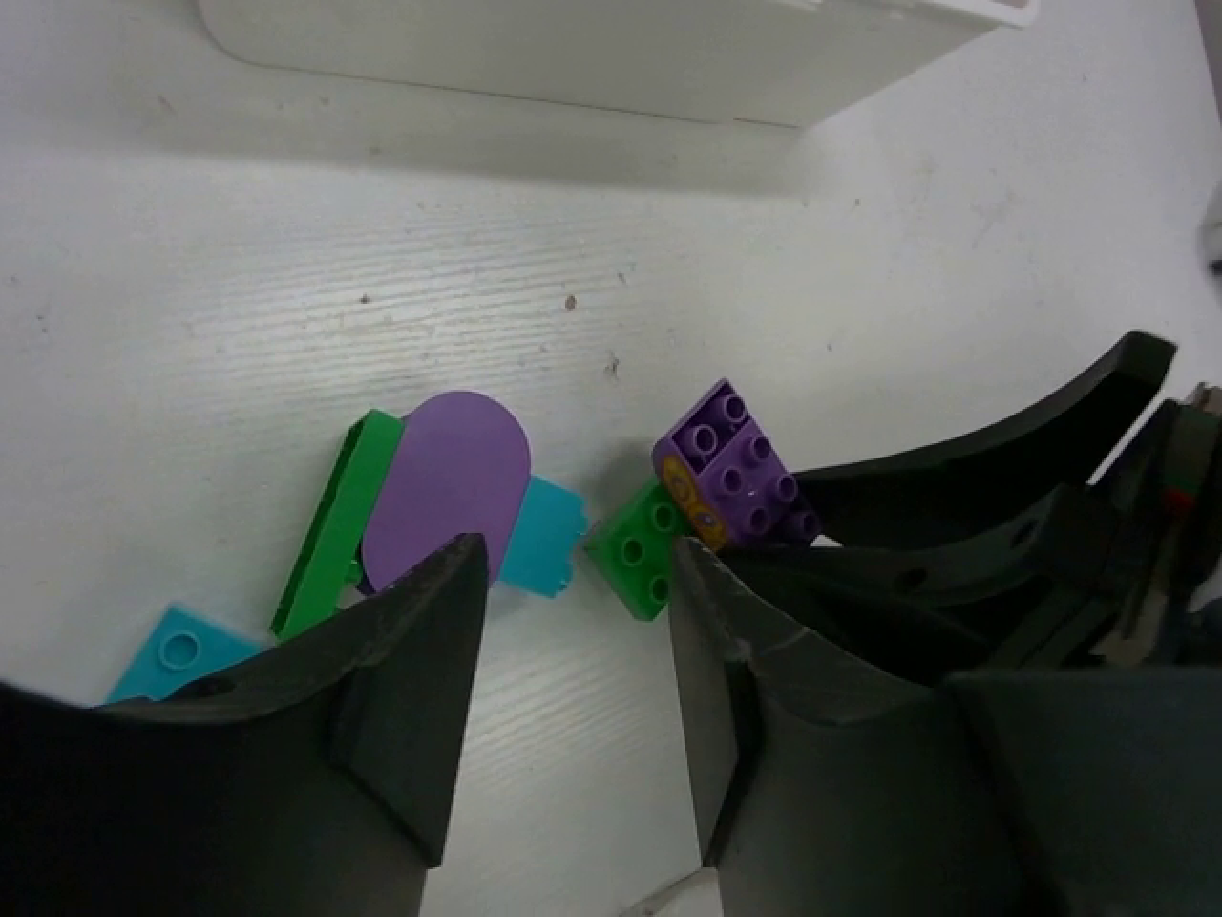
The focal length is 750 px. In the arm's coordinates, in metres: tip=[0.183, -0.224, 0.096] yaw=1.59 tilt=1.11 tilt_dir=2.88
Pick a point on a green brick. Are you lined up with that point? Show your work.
Green brick: pixel (631, 545)
Spot straight below the gripper: (451, 564)
Error right in the picture ≈ 0.049 m
Error up in the picture ≈ 0.005 m
Picture right, in the arm's axes = (cos(yaw), sin(yaw)) = (cos(1.59), sin(1.59)) = (-0.019, 1.000)
Picture up, in the arm's axes = (-sin(yaw), cos(yaw)) = (-1.000, -0.019)
Move = error right × picture right + error up × picture up = 0.049 × (-0.019, 1.000) + 0.005 × (-1.000, -0.019) = (-0.006, 0.049) m
New position = tip + move = (0.183, -0.224) + (-0.006, 0.049) = (0.177, -0.175) m
Distance to move = √((-0.006)² + 0.049²) = 0.049 m
Lined up (within 0.02 m)? 0.049 ≥ 0.02, so no
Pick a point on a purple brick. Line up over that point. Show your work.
Purple brick: pixel (718, 467)
Spot straight below the gripper: (451, 564)
Error right in the picture ≈ 0.070 m
Error up in the picture ≈ 0.029 m
Picture right, in the arm's axes = (cos(yaw), sin(yaw)) = (cos(1.59), sin(1.59)) = (-0.019, 1.000)
Picture up, in the arm's axes = (-sin(yaw), cos(yaw)) = (-1.000, -0.019)
Move = error right × picture right + error up × picture up = 0.070 × (-0.019, 1.000) + 0.029 × (-1.000, -0.019) = (-0.030, 0.069) m
New position = tip + move = (0.183, -0.224) + (-0.030, 0.069) = (0.153, -0.155) m
Distance to move = √((-0.030)² + 0.069²) = 0.075 m
Lined up already (within 0.02 m)? 0.075 ≥ 0.02, so no
